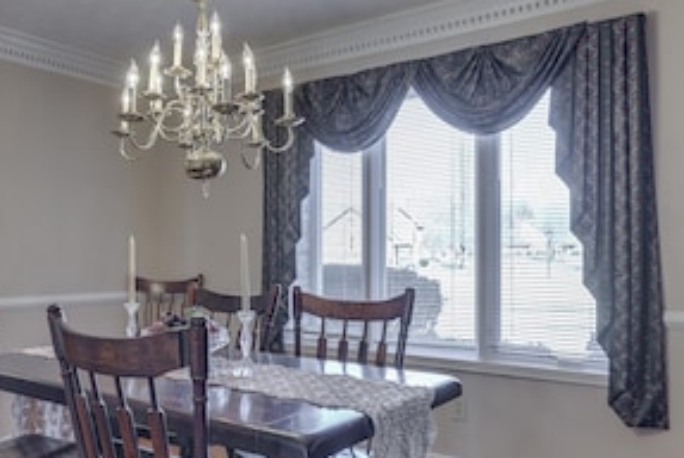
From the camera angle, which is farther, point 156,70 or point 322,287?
point 322,287

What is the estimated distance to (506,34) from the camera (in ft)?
12.6

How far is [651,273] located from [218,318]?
6.48 ft

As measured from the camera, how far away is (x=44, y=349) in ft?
9.24

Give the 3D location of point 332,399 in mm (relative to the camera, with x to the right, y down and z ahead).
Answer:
(-41, 498, 2037)

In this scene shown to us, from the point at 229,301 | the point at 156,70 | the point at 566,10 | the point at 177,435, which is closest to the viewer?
the point at 177,435

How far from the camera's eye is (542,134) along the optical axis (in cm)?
376

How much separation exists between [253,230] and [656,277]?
2199 millimetres

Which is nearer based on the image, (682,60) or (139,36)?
(682,60)

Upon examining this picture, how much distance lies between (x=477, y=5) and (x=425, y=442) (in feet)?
8.16

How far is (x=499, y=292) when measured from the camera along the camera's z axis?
3.84 m

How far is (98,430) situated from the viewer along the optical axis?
1.55m

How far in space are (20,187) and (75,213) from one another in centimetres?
44

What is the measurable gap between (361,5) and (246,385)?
2421 millimetres

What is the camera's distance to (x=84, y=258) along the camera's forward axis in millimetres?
4381

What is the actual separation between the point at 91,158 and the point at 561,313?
2.95 m

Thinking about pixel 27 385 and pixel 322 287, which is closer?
pixel 27 385

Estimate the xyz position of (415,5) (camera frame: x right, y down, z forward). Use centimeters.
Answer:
(34, -117, 397)

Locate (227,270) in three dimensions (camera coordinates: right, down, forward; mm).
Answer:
(-782, 283, 4575)

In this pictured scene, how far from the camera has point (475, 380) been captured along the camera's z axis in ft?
12.6

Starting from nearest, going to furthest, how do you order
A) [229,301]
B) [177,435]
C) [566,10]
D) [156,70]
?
1. [177,435]
2. [156,70]
3. [229,301]
4. [566,10]

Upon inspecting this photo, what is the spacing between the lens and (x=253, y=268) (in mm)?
4427

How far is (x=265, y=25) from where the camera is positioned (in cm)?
413
